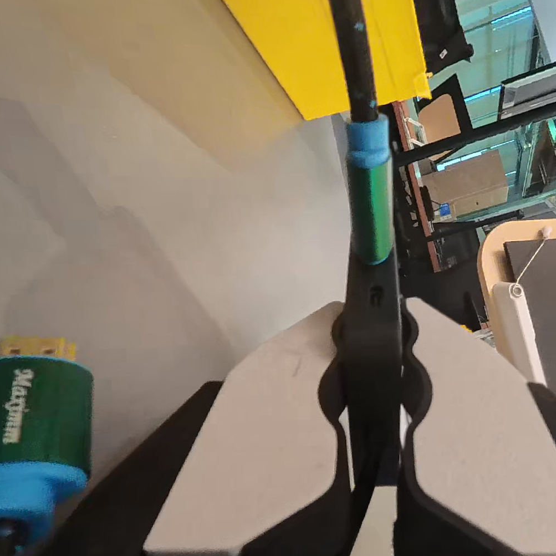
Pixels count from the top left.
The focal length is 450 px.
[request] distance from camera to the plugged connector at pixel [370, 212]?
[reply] ~10.9 cm
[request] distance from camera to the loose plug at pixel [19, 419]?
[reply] ~8.1 cm
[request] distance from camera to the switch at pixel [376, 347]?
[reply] ~9.5 cm
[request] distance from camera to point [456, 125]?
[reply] ~261.3 cm
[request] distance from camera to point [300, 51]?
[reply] ~31.9 cm
